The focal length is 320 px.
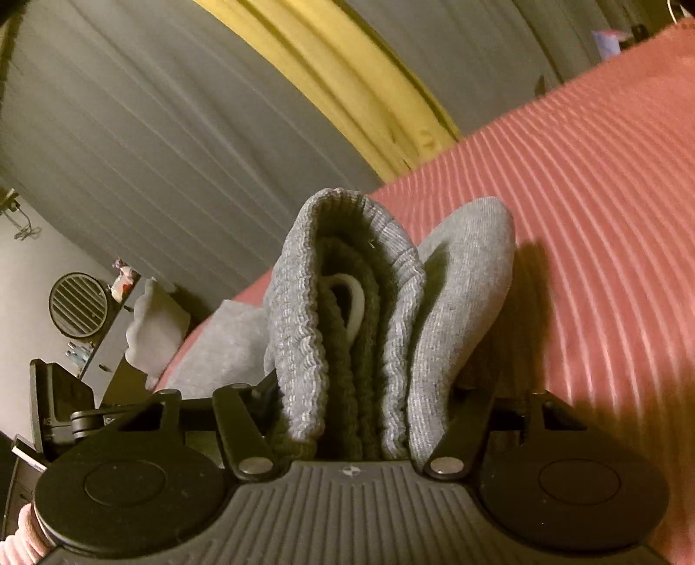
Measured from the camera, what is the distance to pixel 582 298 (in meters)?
0.174

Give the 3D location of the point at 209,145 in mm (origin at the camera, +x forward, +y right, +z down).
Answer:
(1024, -536, -569)

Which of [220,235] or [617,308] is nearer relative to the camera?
[617,308]

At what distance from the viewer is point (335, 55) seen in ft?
2.611

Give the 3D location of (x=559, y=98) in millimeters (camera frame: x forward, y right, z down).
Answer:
(295, 275, -262)

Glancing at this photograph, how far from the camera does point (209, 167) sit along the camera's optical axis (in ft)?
3.593

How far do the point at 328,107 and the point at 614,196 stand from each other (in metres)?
0.952

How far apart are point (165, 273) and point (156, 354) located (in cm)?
49.2

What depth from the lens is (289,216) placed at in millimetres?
1247

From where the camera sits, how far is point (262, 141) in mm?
1013

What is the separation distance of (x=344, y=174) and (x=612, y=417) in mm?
1111

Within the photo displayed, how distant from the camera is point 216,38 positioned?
2.366ft

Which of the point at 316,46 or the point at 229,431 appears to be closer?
the point at 229,431

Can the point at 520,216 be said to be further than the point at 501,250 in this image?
Yes

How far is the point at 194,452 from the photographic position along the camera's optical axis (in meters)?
0.056

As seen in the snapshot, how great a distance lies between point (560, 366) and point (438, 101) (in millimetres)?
1007

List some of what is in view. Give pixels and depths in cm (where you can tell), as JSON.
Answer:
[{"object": "doubled waistband", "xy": [347, 304]}, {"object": "round fan", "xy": [78, 304], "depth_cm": 161.1}]

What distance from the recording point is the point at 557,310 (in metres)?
0.185
